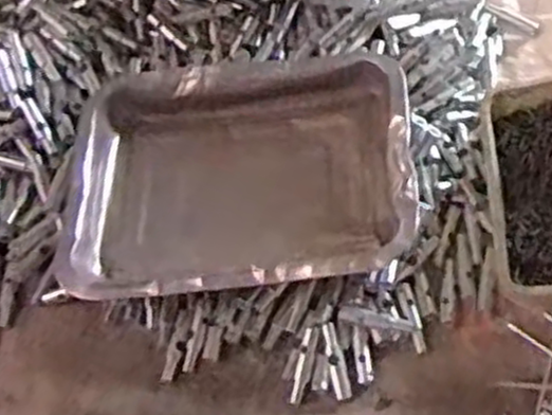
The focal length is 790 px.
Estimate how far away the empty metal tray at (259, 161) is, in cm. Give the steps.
Edges: (66, 195), (413, 161)
Physical size ≈ 26.5 cm
Size in the image = √((413 − 66)² + (195 − 161)²) = 349 px
Distance from the camera = focal length × physical size / size in the image = 790 × 26.5 / 349 = 60.0 cm
